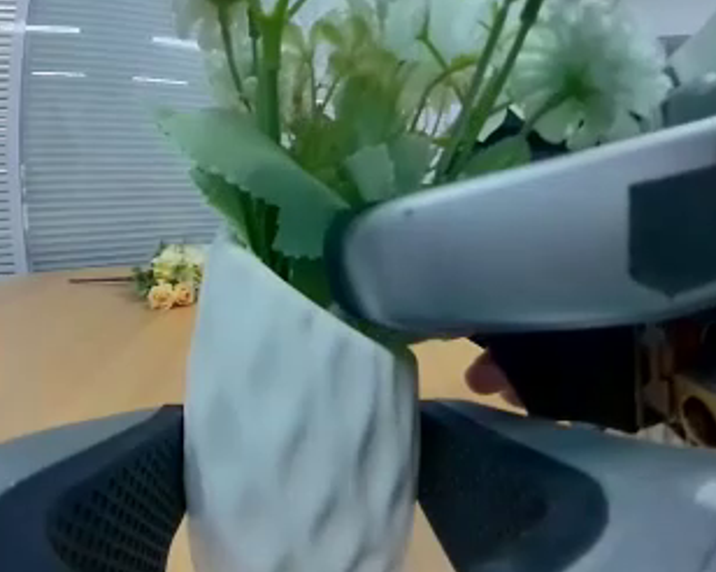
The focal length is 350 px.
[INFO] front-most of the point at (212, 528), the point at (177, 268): The point at (212, 528)
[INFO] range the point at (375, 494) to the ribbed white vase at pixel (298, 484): 0.7 inches
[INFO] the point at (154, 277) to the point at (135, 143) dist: 18.7 inches
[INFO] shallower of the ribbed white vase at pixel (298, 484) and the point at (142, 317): The ribbed white vase at pixel (298, 484)
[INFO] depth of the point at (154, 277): 20.2 inches
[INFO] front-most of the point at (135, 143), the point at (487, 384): The point at (487, 384)
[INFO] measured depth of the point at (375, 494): 3.0 inches
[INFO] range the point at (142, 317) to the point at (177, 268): 4.2 inches
